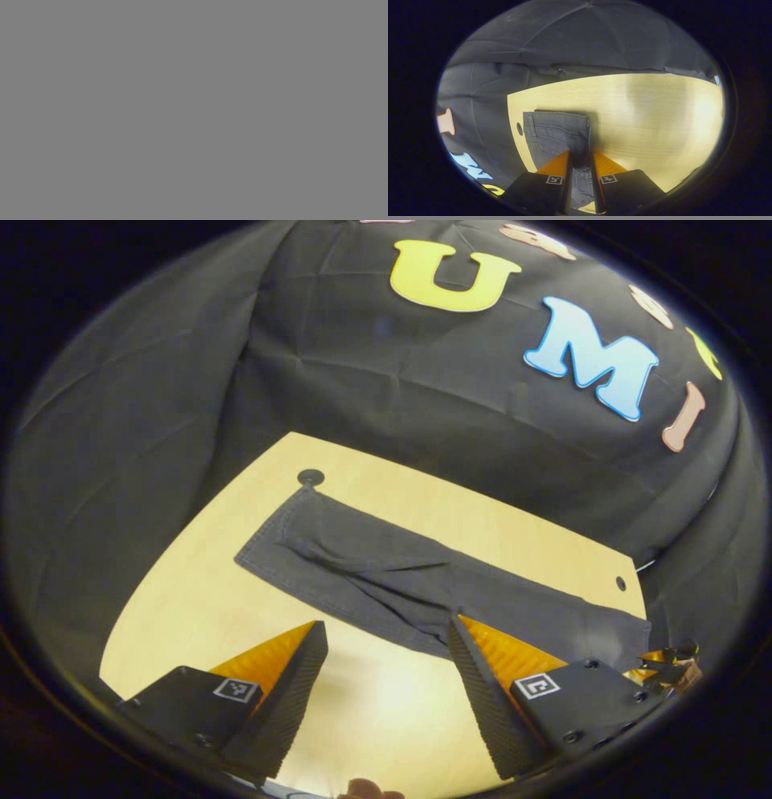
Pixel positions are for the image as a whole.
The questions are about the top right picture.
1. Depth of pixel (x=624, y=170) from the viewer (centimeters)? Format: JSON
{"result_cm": 7.6}
